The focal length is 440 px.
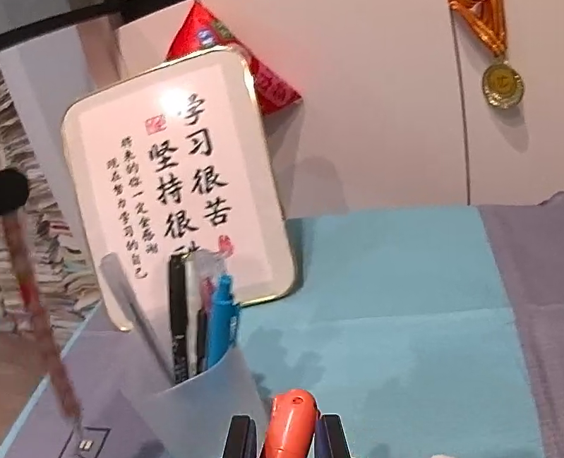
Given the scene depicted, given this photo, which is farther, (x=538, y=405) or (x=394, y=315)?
(x=394, y=315)

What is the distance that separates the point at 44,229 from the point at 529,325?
1.117m

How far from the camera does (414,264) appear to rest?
0.393 metres

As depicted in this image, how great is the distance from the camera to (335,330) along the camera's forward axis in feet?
1.116

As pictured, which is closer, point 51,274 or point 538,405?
point 538,405

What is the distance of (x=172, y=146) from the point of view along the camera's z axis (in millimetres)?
390

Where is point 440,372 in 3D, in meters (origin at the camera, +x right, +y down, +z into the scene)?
(0.112, 0.097, 0.277)

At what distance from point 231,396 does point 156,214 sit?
22.4 cm

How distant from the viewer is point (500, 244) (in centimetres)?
39.0

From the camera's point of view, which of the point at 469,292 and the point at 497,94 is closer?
the point at 469,292

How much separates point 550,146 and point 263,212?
0.445 m

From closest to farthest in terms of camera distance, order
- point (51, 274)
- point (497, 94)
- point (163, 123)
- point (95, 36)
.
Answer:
point (163, 123) < point (497, 94) < point (95, 36) < point (51, 274)

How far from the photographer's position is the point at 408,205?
2.194 ft

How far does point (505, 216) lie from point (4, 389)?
4.950 feet

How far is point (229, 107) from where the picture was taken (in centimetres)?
38.6

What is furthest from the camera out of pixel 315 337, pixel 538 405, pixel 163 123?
pixel 163 123

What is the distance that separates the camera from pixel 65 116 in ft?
1.296

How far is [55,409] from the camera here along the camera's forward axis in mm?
328

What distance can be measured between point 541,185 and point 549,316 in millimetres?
358

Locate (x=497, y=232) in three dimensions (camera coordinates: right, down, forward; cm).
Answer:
(22.0, -0.4, 40.9)

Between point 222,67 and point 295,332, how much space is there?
24.8cm

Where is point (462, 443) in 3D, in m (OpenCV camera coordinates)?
(0.111, 0.125, 0.223)

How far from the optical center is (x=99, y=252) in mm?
399
